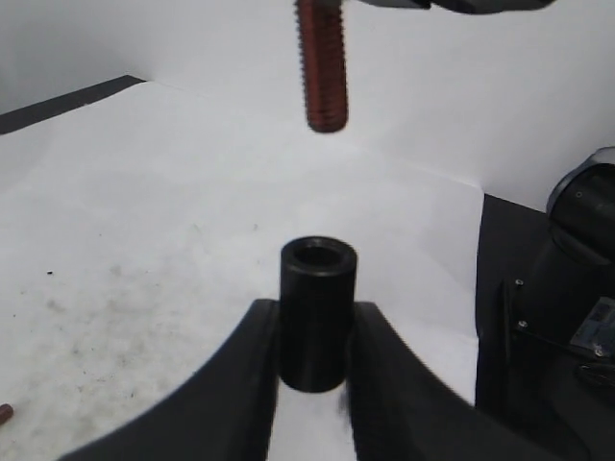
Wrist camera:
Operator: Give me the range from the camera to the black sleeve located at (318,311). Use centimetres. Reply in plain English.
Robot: The distance between the lens and the black sleeve located at (318,311) is 10.6 cm.
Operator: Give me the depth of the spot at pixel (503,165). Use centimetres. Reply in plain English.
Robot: The spot at pixel (503,165) has a depth from the camera of 69.9 cm.
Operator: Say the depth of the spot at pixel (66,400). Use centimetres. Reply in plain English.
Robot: The estimated depth of the spot at pixel (66,400) from the camera is 32.0 cm.
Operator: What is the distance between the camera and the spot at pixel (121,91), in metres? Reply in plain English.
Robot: The range from the camera to the spot at pixel (121,91) is 0.789 m.
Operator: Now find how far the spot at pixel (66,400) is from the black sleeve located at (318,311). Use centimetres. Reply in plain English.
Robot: Measured in 3D, the distance from the black sleeve located at (318,311) to the spot at pixel (66,400) is 28.9 cm.
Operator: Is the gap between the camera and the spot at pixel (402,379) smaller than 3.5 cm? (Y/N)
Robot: N
